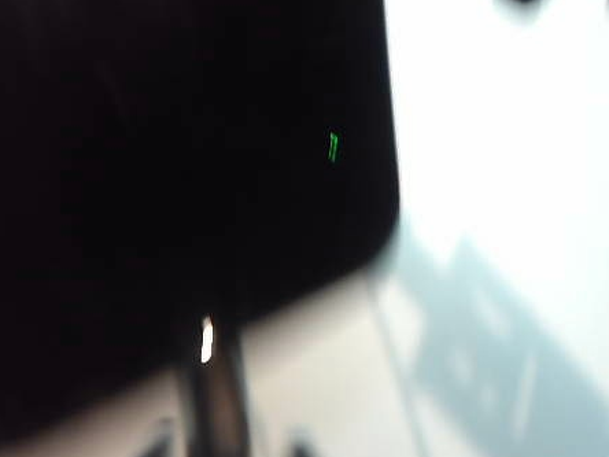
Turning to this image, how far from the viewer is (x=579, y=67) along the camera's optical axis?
59.3 centimetres

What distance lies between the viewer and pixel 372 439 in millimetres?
257

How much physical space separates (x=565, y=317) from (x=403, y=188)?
14.3 cm

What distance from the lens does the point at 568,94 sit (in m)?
0.549

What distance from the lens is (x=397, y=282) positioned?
0.998ft

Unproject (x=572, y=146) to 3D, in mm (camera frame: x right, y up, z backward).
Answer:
(217, 67, -508)

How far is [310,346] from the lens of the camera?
0.835ft

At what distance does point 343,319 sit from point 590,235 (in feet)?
0.896

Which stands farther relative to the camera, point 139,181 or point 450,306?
point 450,306

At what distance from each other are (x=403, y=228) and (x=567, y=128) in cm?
26.5

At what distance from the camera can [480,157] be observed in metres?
0.405

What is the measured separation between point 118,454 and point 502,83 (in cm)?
39.6

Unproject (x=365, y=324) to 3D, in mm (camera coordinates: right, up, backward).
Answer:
(27, -43, -280)

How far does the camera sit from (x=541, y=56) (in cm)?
54.4

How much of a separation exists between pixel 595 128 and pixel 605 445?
0.986ft

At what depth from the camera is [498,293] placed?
1.170 ft

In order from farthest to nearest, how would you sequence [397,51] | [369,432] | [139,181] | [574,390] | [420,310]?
1. [397,51]
2. [574,390]
3. [420,310]
4. [369,432]
5. [139,181]

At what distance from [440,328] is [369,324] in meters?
0.050

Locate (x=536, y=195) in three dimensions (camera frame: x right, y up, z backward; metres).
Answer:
(0.160, 0.023, -0.434)

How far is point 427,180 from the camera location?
1.168 ft

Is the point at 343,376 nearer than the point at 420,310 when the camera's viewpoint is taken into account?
Yes

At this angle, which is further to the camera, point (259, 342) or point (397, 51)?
point (397, 51)

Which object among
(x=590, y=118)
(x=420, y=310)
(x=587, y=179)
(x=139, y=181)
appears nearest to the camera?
(x=139, y=181)
